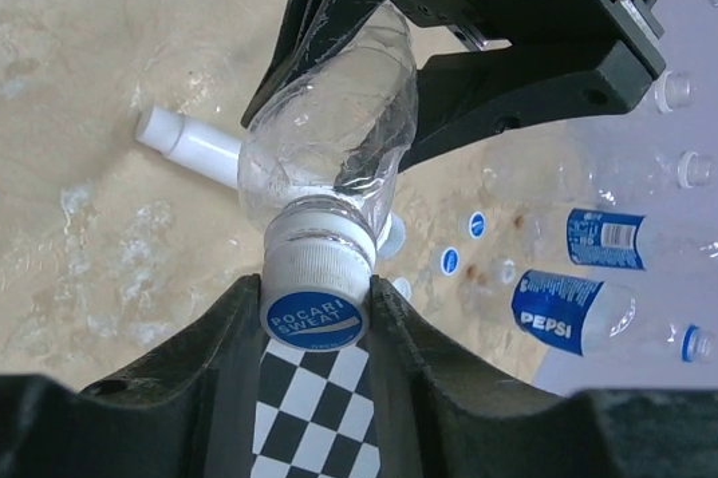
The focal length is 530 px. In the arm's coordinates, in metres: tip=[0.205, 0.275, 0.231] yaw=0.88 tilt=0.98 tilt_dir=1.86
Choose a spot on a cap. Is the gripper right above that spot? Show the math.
Cap: at (319, 255)
Spot straight below the gripper: (82, 224)
Gap right in the image ≈ -0.009 m (measured parallel to the ground, though from here the point appears right of the landing spot)
Gap up in the image ≈ 0.013 m (measured parallel to the ground, though from here the point appears below the landing spot)
Image right, in the arm's axes = (cos(yaw), sin(yaw)) = (cos(0.88), sin(0.88)) = (0.637, 0.771)
Image up, in the arm's axes = (-sin(yaw), cos(yaw)) = (-0.771, 0.637)
Move = gap right · image right + gap up · image up = -0.009 · (0.637, 0.771) + 0.013 · (-0.771, 0.637) = (-0.016, 0.001) m
Target = tip + move = (0.205, 0.275) + (-0.016, 0.001) = (0.189, 0.276) m
Distance to move = √((-0.016)² + 0.001²) = 0.016 m
Lined up (within 0.02 m)? 0.016 < 0.02, so yes
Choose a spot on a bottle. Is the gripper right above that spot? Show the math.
Bottle: at (323, 150)
Spot straight below the gripper: (82, 224)
Gap right in the image ≈ 0.009 m
Gap up in the image ≈ 0.040 m
Image right, in the arm's axes = (cos(yaw), sin(yaw)) = (cos(0.88), sin(0.88)) = (0.637, 0.771)
Image up, in the arm's axes = (-sin(yaw), cos(yaw)) = (-0.771, 0.637)
Move = gap right · image right + gap up · image up = 0.009 · (0.637, 0.771) + 0.040 · (-0.771, 0.637) = (-0.025, 0.032) m
Target = tip + move = (0.205, 0.275) + (-0.025, 0.032) = (0.180, 0.307) m
Distance to move = √((-0.025)² + 0.032²) = 0.041 m
Lined up (within 0.02 m)? 0.041 ≥ 0.02, so no
